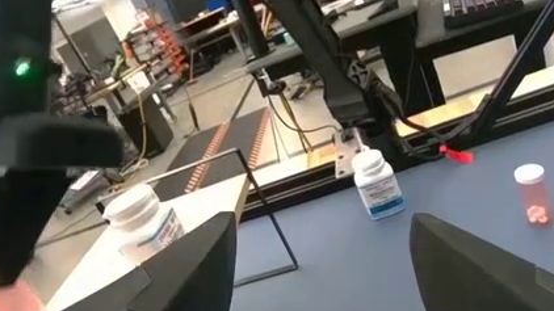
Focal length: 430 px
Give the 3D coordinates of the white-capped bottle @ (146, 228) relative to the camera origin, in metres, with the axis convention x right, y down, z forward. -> (-0.107, 0.056, 0.324)
